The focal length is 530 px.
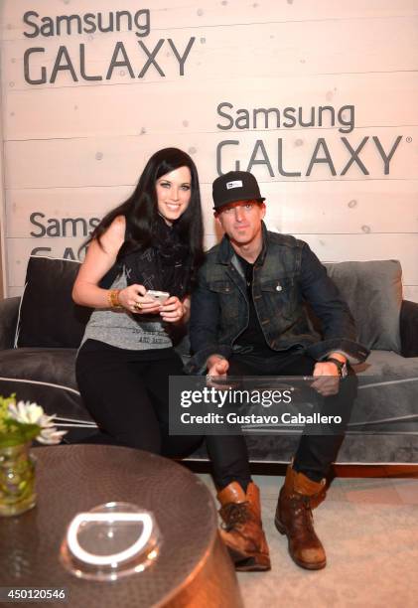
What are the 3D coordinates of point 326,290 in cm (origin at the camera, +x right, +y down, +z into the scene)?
(44, -5, 200)

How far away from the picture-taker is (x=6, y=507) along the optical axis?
1039 millimetres

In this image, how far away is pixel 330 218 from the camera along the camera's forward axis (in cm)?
277

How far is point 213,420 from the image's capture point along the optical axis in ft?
5.63

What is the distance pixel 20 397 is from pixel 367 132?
2.07 meters

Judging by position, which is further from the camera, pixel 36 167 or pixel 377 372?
pixel 36 167

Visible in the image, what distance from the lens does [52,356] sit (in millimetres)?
2234

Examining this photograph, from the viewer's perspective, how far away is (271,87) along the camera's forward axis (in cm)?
270

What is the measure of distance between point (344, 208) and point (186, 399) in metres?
1.48

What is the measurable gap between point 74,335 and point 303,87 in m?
1.69

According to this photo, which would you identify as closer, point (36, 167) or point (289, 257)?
point (289, 257)

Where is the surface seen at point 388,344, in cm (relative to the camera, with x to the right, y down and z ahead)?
(82, 18, 240)

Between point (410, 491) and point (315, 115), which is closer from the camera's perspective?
point (410, 491)

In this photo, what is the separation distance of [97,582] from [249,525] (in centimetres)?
78

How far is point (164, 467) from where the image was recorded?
1.20m

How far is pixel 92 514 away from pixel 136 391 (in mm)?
720

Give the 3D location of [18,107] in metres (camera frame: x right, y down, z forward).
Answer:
(-1.05, -1.08, 2.90)

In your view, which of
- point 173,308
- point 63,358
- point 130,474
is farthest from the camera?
point 63,358

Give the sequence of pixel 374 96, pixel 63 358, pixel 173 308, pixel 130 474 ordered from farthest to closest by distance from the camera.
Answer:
pixel 374 96
pixel 63 358
pixel 173 308
pixel 130 474

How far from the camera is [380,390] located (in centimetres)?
193

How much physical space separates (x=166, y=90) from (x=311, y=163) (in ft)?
2.80

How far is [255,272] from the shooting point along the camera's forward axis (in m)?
2.02

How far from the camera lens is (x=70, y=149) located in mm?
2891
